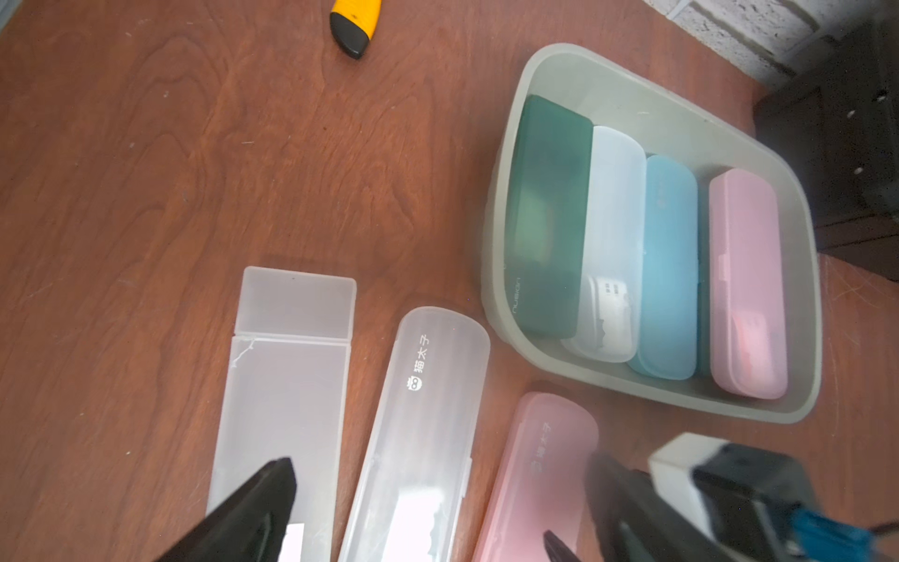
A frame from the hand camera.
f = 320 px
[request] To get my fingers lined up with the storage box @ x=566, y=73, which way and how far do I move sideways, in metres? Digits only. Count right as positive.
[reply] +0.109
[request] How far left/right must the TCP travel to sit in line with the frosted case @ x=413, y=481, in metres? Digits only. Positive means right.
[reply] -0.022
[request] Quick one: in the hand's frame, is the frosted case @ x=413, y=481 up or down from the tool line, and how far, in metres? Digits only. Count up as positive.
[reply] -0.130
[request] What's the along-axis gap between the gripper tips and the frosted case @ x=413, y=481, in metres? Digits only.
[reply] 0.080
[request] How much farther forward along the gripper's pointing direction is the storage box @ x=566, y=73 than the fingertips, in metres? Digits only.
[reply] 0.267
